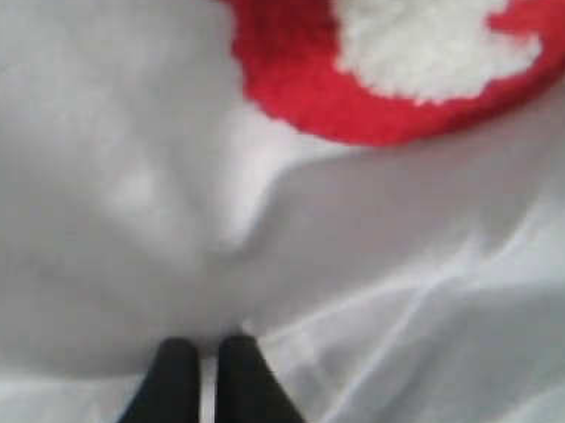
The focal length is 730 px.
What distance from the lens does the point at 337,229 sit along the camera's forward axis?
0.12 meters

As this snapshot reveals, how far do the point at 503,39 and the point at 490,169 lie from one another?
28 mm

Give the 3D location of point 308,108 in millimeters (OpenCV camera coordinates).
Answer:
(3, -14, 98)

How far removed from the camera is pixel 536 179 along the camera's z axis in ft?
0.37

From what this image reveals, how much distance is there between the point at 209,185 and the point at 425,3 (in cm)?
4.2

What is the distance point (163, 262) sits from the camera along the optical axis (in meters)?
0.11

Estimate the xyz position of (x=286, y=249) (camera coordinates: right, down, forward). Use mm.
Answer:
(1, 6, 116)

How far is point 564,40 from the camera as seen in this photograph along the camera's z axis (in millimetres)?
97

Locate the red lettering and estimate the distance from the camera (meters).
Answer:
[287, 28], 0.087 meters

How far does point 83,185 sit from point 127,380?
0.118 ft

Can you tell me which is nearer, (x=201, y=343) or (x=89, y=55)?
(x=89, y=55)

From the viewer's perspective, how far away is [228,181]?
108 millimetres

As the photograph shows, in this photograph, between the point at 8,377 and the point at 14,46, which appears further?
the point at 8,377

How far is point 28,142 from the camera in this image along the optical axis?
0.10 metres

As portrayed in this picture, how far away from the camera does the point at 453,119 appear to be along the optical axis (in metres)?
0.11

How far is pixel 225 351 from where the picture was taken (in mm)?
110
